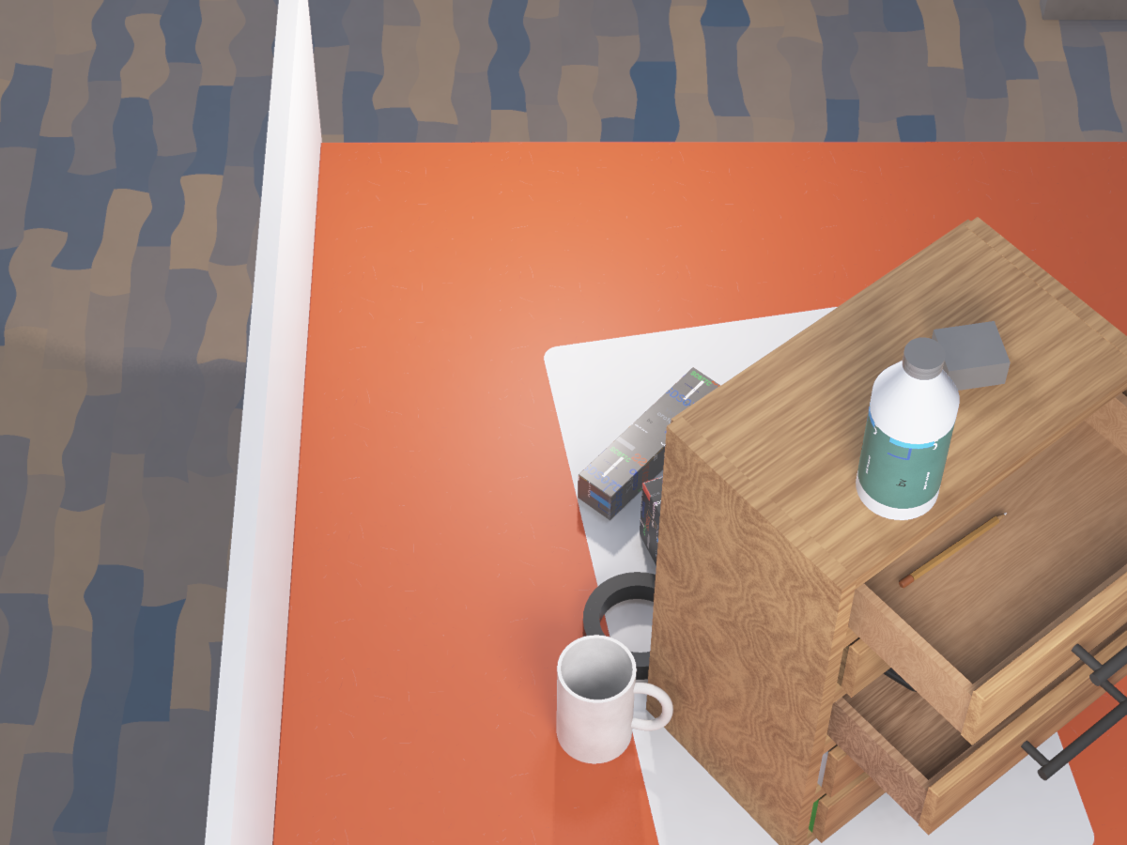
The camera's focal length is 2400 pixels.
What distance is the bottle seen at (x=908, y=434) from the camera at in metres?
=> 1.8 meters
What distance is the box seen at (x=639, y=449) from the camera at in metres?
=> 2.4 meters
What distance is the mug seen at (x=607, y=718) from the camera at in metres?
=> 2.2 meters
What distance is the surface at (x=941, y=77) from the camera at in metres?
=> 3.6 meters
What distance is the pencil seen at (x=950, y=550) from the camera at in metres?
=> 1.9 meters
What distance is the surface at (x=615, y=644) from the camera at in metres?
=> 2.2 meters
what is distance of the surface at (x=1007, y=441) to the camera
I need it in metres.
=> 1.9 meters
